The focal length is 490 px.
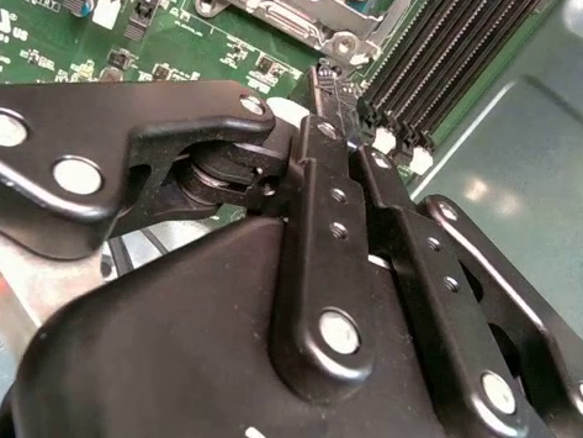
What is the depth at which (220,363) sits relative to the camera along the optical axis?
0.064 metres

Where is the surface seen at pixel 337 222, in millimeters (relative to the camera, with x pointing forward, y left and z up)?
(91, -8, -1)

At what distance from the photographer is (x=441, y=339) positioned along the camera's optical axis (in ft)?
0.263

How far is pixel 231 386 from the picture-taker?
6.2 centimetres

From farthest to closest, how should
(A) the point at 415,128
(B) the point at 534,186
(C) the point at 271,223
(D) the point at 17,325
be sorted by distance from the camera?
(A) the point at 415,128 > (B) the point at 534,186 > (C) the point at 271,223 > (D) the point at 17,325

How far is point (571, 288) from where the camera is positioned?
146 millimetres

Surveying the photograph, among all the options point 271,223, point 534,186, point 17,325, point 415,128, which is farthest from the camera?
point 415,128

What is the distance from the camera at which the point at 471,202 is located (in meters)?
0.196

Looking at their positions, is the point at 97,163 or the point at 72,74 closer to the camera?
the point at 97,163

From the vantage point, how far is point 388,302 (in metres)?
0.092

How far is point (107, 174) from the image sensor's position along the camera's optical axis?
0.245 ft

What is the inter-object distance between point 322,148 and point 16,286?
0.075 m

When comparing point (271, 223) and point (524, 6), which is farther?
point (524, 6)

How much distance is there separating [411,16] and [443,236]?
0.363ft

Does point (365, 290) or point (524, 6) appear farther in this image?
point (524, 6)

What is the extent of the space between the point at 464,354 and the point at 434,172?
15.6 cm

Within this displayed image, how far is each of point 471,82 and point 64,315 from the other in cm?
18.5

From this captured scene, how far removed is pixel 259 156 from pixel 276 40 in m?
0.087

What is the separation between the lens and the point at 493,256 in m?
0.118

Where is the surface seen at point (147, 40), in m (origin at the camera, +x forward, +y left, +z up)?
(0.179, 0.054, 0.067)

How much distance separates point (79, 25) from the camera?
0.173m

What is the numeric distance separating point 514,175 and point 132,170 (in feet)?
0.462

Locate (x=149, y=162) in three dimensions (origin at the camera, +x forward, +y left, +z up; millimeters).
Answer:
(95, 28, 11)
